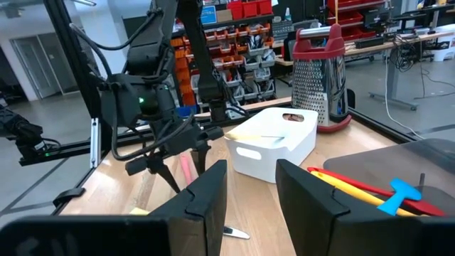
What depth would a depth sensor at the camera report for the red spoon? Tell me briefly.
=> Approximately 31.7 centimeters.
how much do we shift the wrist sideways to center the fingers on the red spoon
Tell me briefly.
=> Roughly 25.8 centimeters to the right for the red spoon.
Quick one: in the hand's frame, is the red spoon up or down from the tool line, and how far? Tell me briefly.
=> Looks like 15.6 centimeters down.
